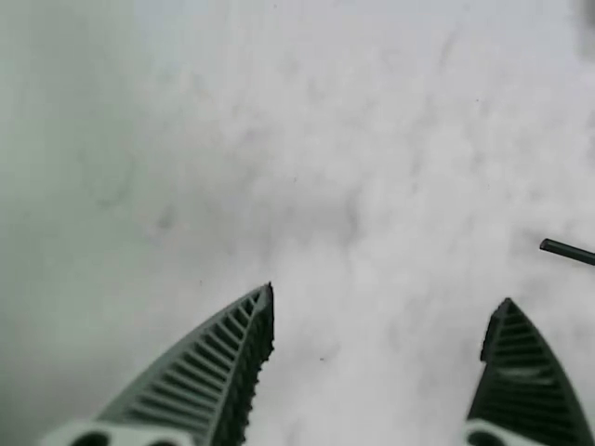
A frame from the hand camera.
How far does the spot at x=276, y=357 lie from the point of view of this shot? It's roughly 17.9 cm from the lens.
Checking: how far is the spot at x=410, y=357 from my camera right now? Somewhere near 17.8 cm.
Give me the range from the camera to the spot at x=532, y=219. That's 17.9 cm.
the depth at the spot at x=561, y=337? It's roughly 17.6 cm from the lens.
